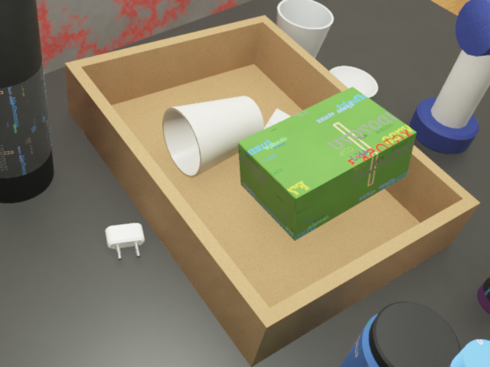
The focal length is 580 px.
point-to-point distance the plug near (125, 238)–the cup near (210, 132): 14.7 cm
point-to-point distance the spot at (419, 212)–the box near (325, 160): 18.4 cm
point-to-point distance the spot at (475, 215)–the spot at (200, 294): 37.4 cm
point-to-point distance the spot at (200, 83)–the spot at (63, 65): 41.9 cm
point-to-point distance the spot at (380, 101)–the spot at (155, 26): 57.1 cm
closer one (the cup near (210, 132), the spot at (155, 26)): the cup near (210, 132)
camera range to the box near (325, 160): 57.8 cm
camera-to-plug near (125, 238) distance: 59.8 cm
